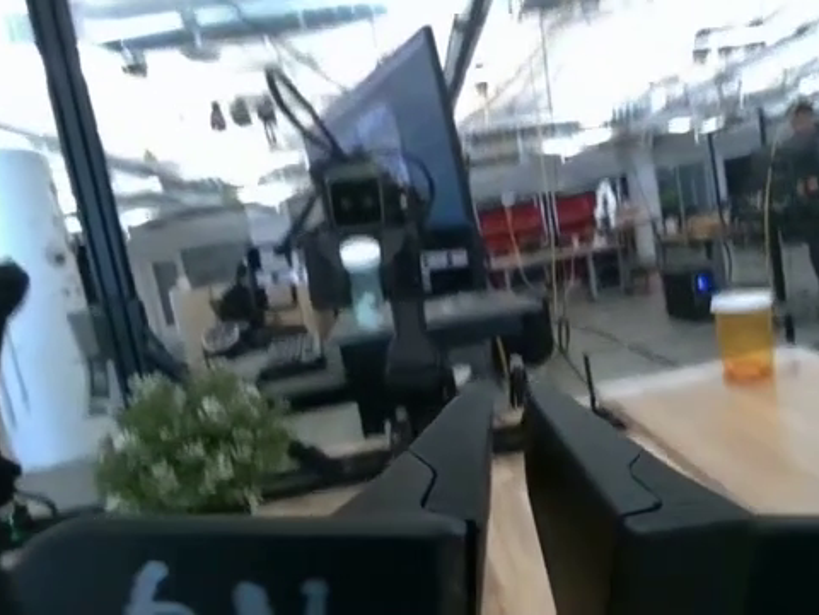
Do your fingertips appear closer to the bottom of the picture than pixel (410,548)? No.
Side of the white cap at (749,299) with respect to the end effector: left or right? Right, judging by the image.
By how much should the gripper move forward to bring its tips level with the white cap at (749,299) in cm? 32.8 centimetres in the pointing direction.
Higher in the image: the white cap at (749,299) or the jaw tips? In the image, the white cap at (749,299) appears higher than the jaw tips.
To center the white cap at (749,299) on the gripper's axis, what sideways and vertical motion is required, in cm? Move the gripper 23.1 centimetres to the right and 9.3 centimetres down.
